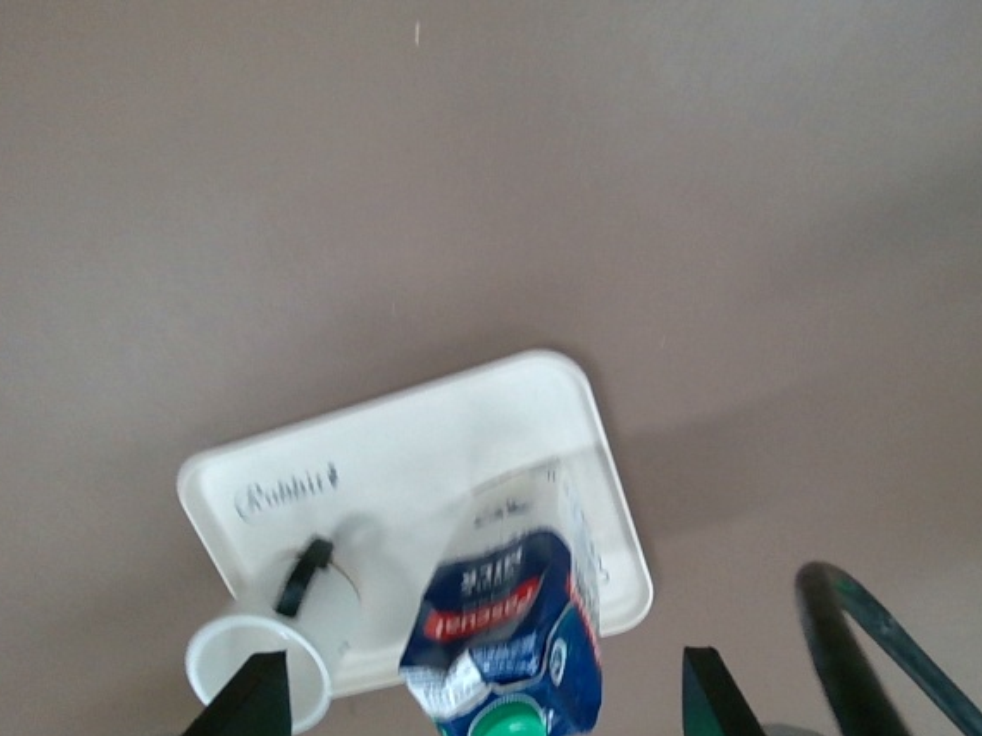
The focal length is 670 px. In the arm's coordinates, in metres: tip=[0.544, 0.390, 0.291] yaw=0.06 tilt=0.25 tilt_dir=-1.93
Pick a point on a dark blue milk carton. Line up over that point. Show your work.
Dark blue milk carton: at (500, 655)
Going straight down, the gripper lands at: (554, 358)
Gap right in the picture ≈ -0.009 m
Gap up in the picture ≈ -0.069 m
Picture right, in the arm's axes = (cos(yaw), sin(yaw)) = (cos(0.06), sin(0.06)) = (0.998, 0.060)
Picture up, in the arm's axes = (-sin(yaw), cos(yaw)) = (-0.060, 0.998)
Move = gap right * picture right + gap up * picture up = -0.009 * (0.998, 0.060) + (-0.069) * (-0.060, 0.998) = (-0.005, -0.069) m
Target = tip + move = (0.544, 0.390) + (-0.005, -0.069) = (0.539, 0.321) m
Length of the move = sqrt((-0.005)^2 + (-0.069)^2) = 0.069 m
Lined up before the move (within 0.02 m)? 0.069 >= 0.02, so no
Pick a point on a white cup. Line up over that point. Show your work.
White cup: at (312, 638)
Going straight down, the gripper lands at: (554, 358)
Gap right in the picture ≈ -0.149 m
Gap up in the picture ≈ -0.164 m
Picture right, in the arm's axes = (cos(yaw), sin(yaw)) = (cos(0.06), sin(0.06)) = (0.998, 0.060)
Picture up, in the arm's axes = (-sin(yaw), cos(yaw)) = (-0.060, 0.998)
Move = gap right * picture right + gap up * picture up = -0.149 * (0.998, 0.060) + (-0.164) * (-0.060, 0.998) = (-0.139, -0.173) m
Target = tip + move = (0.544, 0.390) + (-0.139, -0.173) = (0.405, 0.217) m
Length of the move = sqrt((-0.139)^2 + (-0.173)^2) = 0.222 m
Lined up before the move (within 0.02 m)? 0.222 >= 0.02, so no
